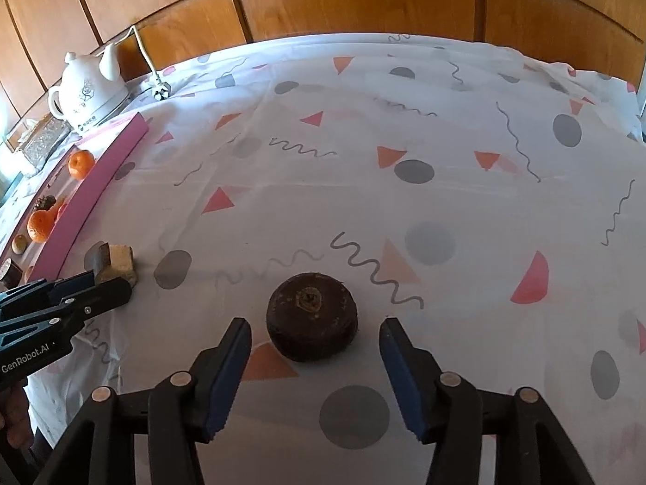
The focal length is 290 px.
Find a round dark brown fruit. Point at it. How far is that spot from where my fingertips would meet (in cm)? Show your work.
Where the fingertips would meet: pixel (316, 325), depth ≈ 12.9 cm
Round dark brown fruit: pixel (311, 311), depth ≈ 11.8 cm
Ahead = object depth − fingertip depth = 11.8 − 12.9 = -1.1 cm
Right of the fingertips ≈ -0.2 cm
Down from the fingertips ≈ -0.9 cm
Straight-line distance = √(ahead² + right² + down²) = √((-1.1)² + (-0.2)² + (-0.9)²) = 1.4 cm
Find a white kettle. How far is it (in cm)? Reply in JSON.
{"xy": [93, 90], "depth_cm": 35.8}
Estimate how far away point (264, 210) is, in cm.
19.5
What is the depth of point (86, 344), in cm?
14.8
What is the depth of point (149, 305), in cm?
16.1
